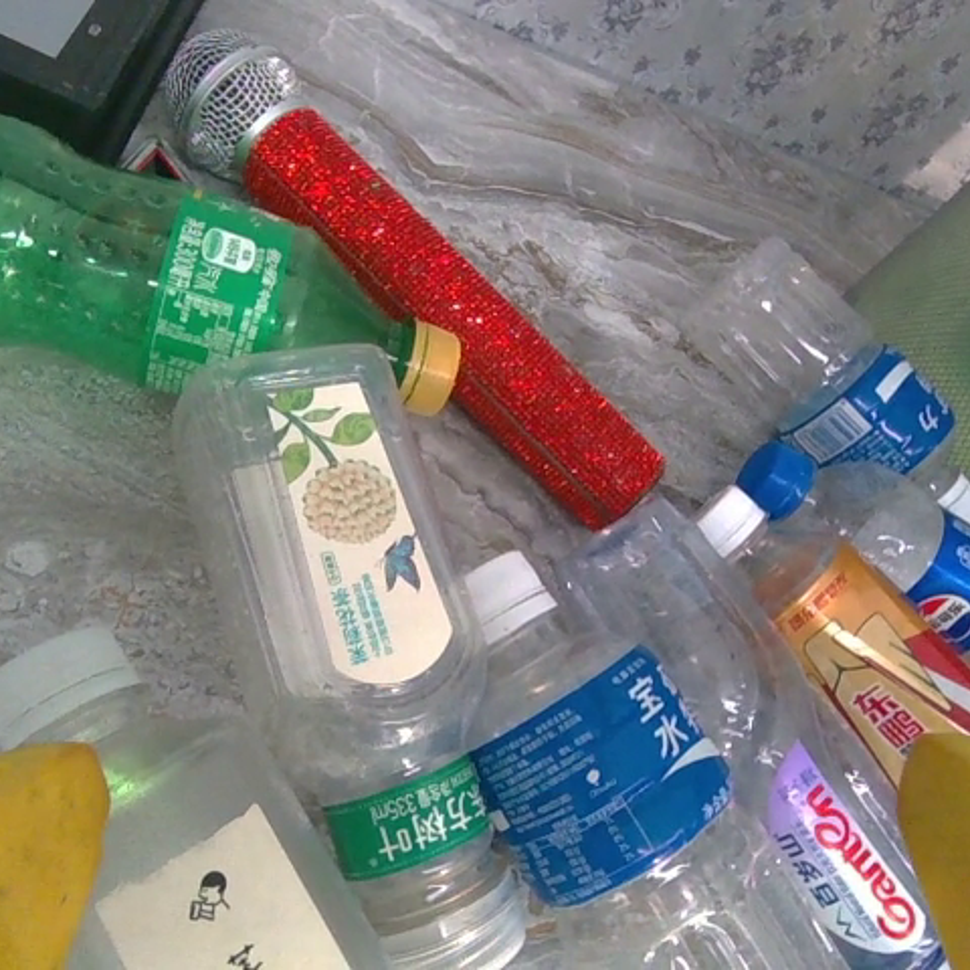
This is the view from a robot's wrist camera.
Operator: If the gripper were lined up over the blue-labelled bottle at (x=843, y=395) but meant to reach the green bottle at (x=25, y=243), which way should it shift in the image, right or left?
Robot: left
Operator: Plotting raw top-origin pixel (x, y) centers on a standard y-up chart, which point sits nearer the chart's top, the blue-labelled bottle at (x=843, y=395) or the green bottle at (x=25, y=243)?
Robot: the blue-labelled bottle
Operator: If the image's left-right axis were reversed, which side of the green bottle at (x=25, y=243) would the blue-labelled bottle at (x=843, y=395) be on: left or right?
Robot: left
